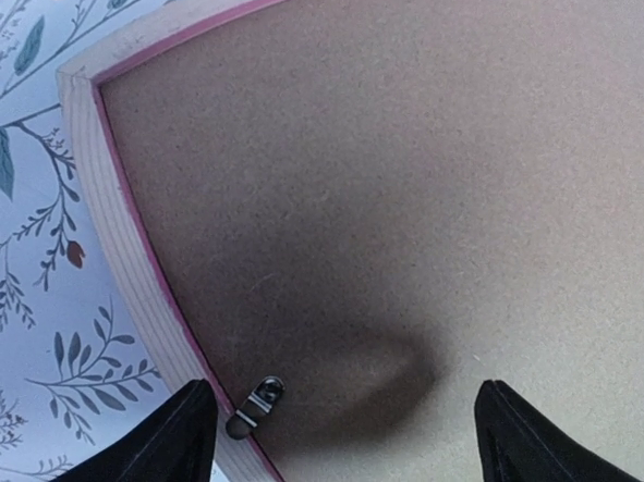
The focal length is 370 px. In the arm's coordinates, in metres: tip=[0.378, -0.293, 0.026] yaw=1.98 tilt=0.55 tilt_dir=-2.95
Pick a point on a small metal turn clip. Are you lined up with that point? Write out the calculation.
Small metal turn clip: pixel (263, 399)
Spot straight below the gripper: (340, 384)
Error right in the image ≈ -0.024 m
Error up in the image ≈ -0.004 m
Image right, in the arm's axes = (cos(yaw), sin(yaw)) = (cos(1.98), sin(1.98)) = (-0.398, 0.917)
Image up, in the arm's axes = (-sin(yaw), cos(yaw)) = (-0.917, -0.398)
Move = error right * image right + error up * image up = -0.024 * (-0.398, 0.917) + (-0.004) * (-0.917, -0.398) = (0.013, -0.020) m
Target = tip + move = (0.378, -0.293) + (0.013, -0.020) = (0.391, -0.313) m
Distance to move = sqrt(0.013^2 + (-0.020)^2) = 0.024 m
Lined up (within 0.02 m)? 0.024 >= 0.02, so no
